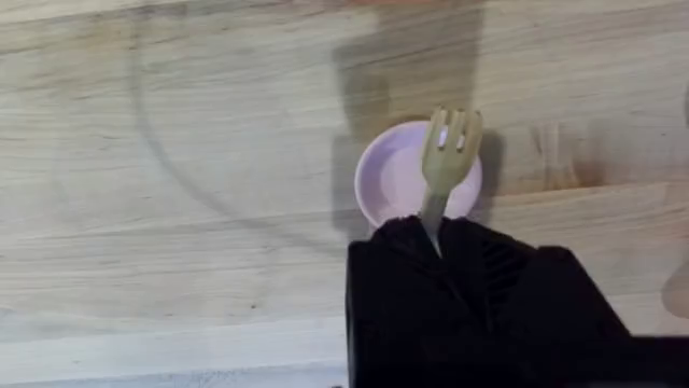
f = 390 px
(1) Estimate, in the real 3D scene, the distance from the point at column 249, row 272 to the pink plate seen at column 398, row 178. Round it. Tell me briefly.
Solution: 13 cm or so.
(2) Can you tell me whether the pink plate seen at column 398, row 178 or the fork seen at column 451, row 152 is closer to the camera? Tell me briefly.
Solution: The fork is nearer the lens.
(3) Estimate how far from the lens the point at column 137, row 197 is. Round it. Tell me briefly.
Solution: Roughly 27 cm.
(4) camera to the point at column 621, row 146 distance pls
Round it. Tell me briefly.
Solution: Somewhere near 25 cm.
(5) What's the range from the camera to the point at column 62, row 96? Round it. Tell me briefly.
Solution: The point at column 62, row 96 sits about 24 cm away.
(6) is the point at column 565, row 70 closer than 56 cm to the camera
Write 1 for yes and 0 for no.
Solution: 1
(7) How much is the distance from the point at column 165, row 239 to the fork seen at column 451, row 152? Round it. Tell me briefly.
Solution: Estimated: 21 cm.
